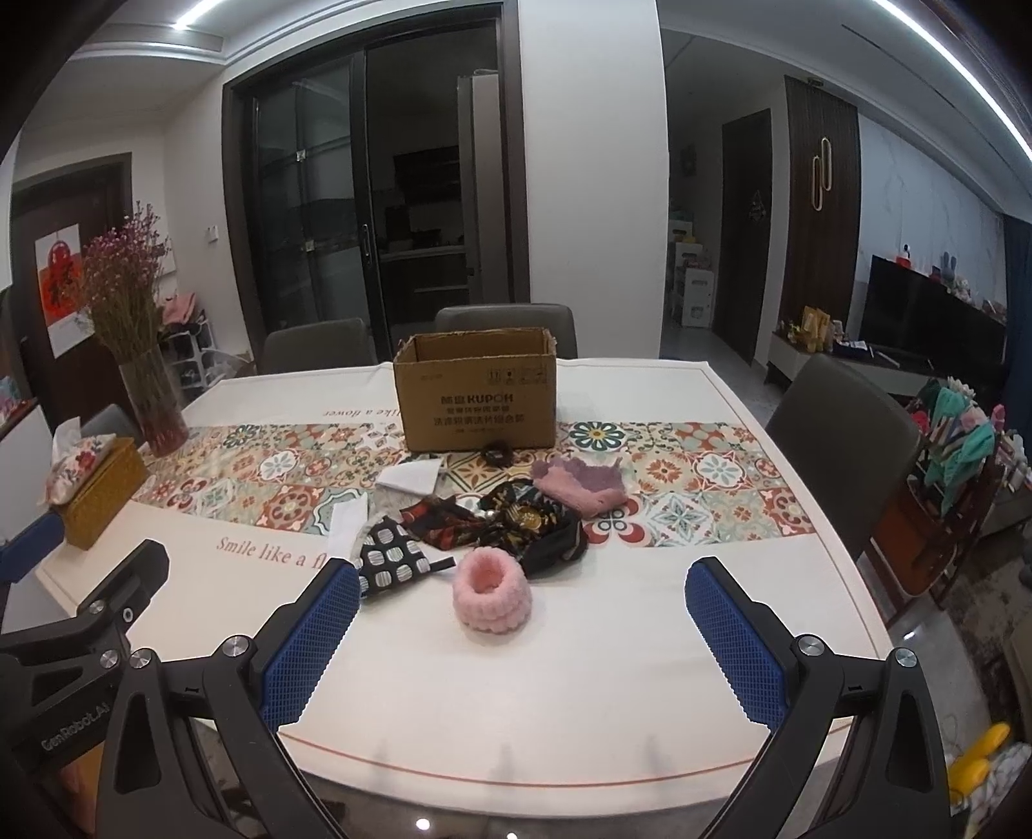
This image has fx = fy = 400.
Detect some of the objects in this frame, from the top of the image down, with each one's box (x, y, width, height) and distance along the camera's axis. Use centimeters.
1. cardboard box: [668, 219, 25, 22]; 348.0 cm
2. cardboard box: [684, 268, 29, 38]; 334.1 cm
3. cardboard box: [682, 301, 30, 28]; 349.0 cm
4. gray chair: [435, 303, 143, 56]; 97.3 cm
5. gray chair: [258, 318, 118, 57]; 100.3 cm
6. cardboard box: [393, 329, 163, 123]; 55.6 cm
7. gray chair: [766, 354, 156, 206]; 52.9 cm
8. black hair tie: [481, 440, 33, 29]; 60.5 cm
9. pink knitted fabric: [531, 458, 97, 60]; 52.2 cm
10. white paper card: [376, 460, 67, 36]; 52.3 cm
11. white paper card: [327, 493, 41, 67]; 49.4 cm
12. black white dotted cloth: [353, 516, 102, 81]; 40.1 cm
13. pink fluffy scrunchie: [453, 547, 78, 87]; 37.3 cm

